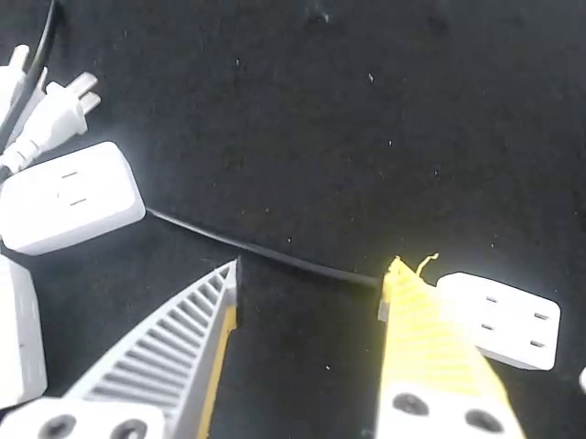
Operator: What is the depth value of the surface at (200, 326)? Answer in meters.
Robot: Close to 0.094 m.
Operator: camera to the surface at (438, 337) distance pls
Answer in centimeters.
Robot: About 8.7 cm from the camera.
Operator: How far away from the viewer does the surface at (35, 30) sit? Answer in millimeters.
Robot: 209 mm, roughly.
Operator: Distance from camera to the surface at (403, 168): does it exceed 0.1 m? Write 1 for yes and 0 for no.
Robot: 1
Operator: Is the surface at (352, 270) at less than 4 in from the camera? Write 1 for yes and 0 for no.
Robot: 0
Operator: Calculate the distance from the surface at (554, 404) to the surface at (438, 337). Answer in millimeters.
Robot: Somewhere around 148 mm.
